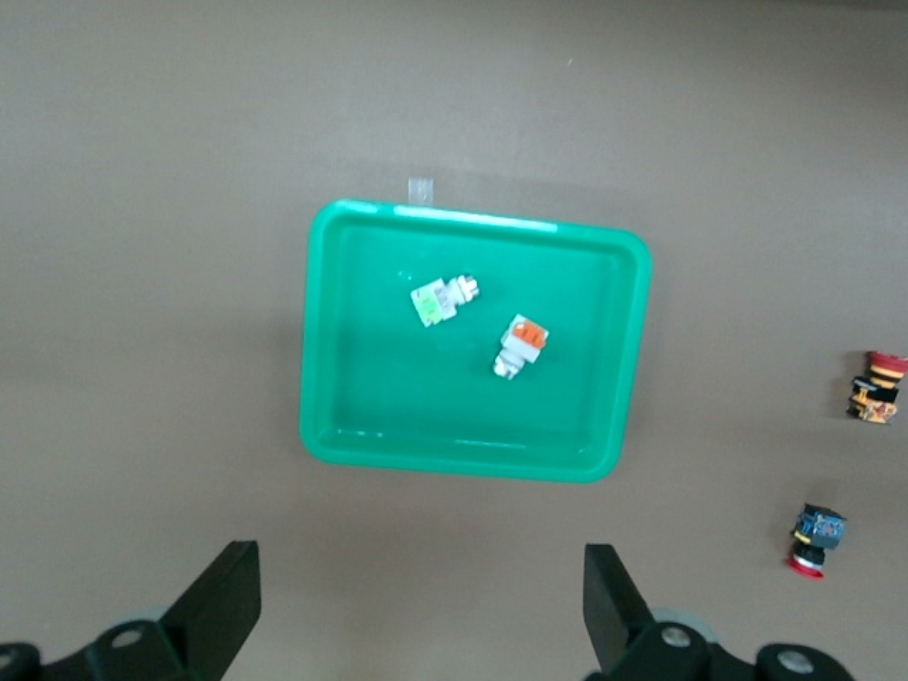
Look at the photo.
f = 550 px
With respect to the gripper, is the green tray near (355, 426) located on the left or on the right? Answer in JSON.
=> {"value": "left"}
